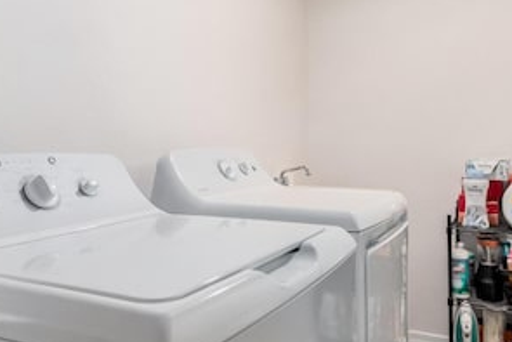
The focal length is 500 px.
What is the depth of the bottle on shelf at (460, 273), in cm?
240.4
